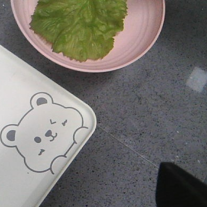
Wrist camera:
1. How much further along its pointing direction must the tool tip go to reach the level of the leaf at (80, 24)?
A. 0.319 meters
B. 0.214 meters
A. 0.319 meters
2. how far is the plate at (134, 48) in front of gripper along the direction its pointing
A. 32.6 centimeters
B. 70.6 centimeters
A. 32.6 centimeters
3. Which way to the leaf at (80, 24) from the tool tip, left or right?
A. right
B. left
A. right
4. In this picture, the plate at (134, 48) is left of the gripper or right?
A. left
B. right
B. right
